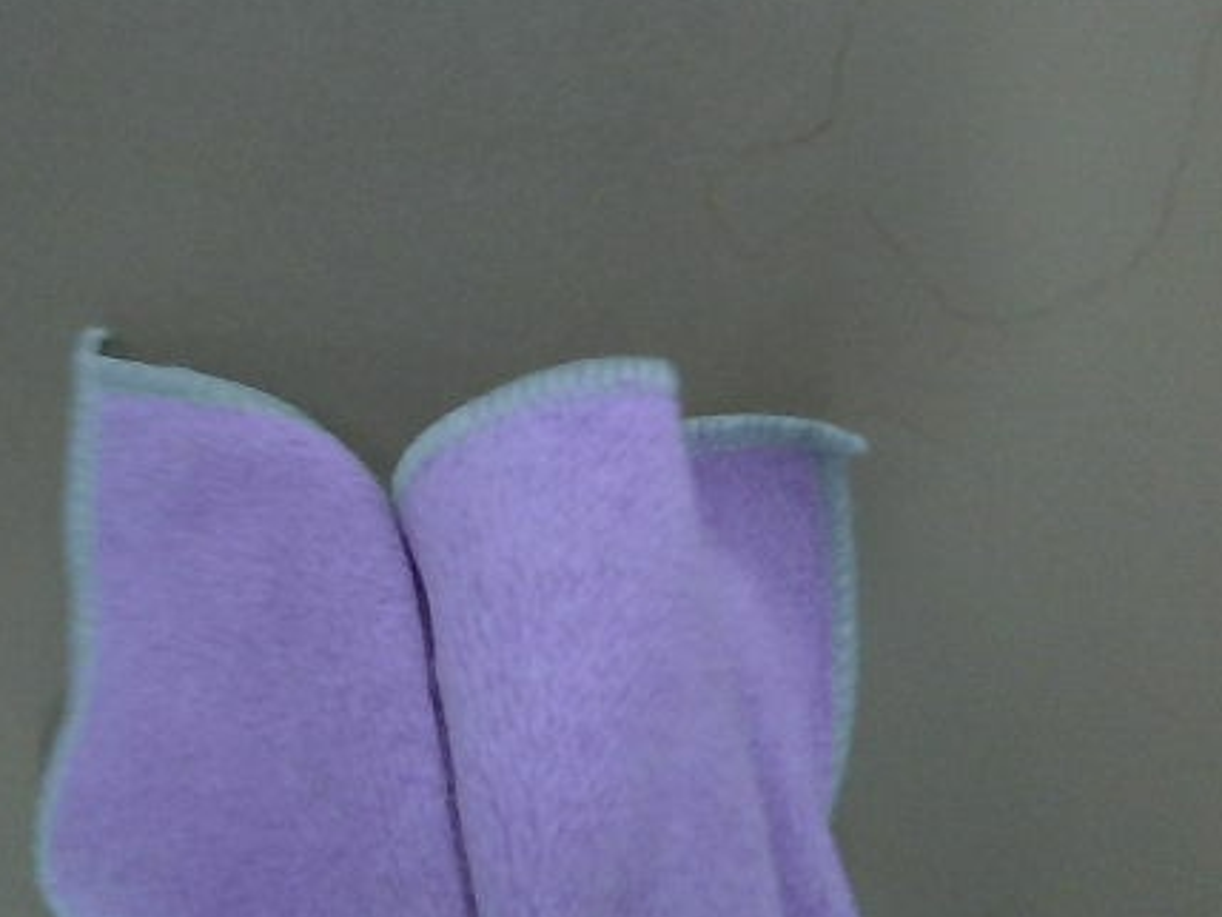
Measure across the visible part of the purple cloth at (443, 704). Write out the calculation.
Actual span ≈ 13.0 cm
Endpoints: (72, 704), (847, 704)
Apparent span = 847 - 72 = 775 px
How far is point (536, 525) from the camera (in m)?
0.187
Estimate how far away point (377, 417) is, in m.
0.220
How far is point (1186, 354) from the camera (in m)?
0.223
